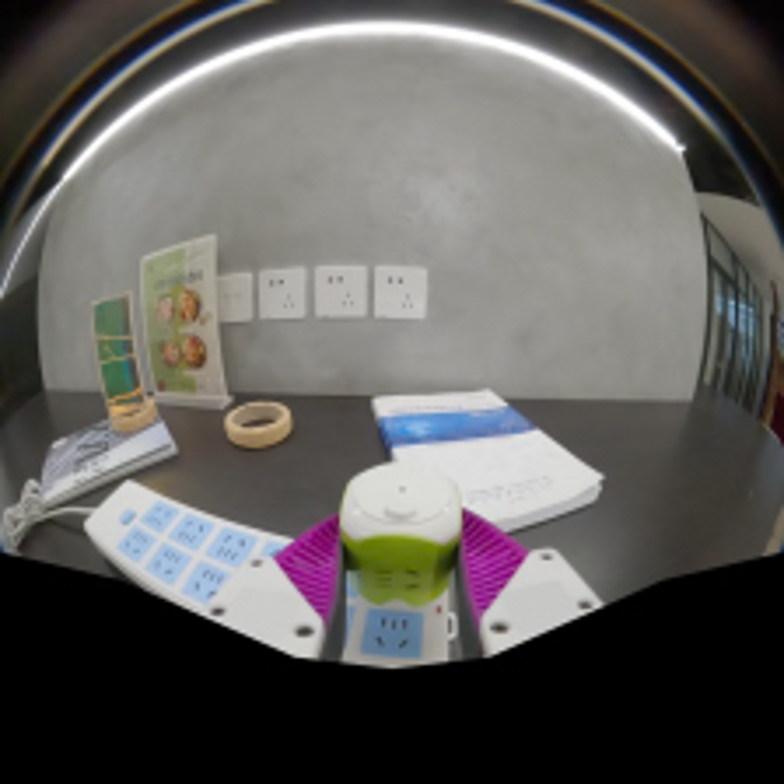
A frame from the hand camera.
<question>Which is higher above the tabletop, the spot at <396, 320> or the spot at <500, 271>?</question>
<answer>It's the spot at <500, 271>.</answer>
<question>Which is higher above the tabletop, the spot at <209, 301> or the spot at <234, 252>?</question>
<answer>The spot at <234, 252> is higher.</answer>
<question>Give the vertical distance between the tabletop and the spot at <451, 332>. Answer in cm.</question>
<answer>It's 12.3 centimeters up.</answer>
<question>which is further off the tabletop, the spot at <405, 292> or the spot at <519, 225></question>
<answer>It's the spot at <519, 225>.</answer>
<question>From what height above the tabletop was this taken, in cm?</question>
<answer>It's 21.5 centimeters up.</answer>
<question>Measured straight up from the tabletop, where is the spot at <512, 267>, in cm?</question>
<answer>Its height is 24.8 centimeters.</answer>
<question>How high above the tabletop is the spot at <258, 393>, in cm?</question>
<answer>Its height is 0.0 centimeters.</answer>
